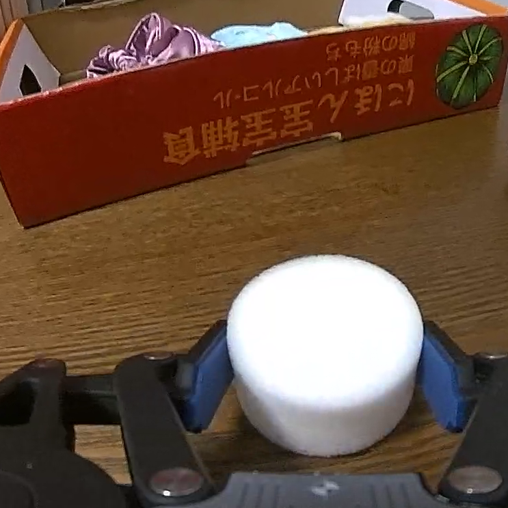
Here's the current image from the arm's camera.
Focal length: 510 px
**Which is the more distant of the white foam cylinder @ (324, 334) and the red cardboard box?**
red cardboard box

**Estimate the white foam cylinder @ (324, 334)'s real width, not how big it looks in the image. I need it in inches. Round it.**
2

